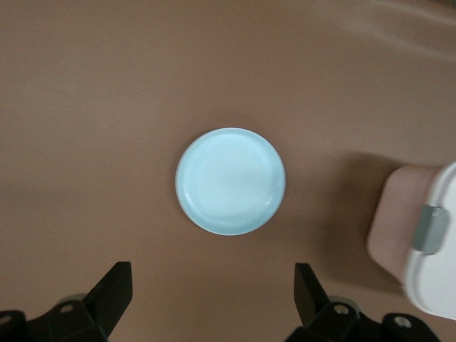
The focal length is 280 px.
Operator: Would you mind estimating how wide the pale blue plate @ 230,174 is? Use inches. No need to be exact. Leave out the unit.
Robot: 7
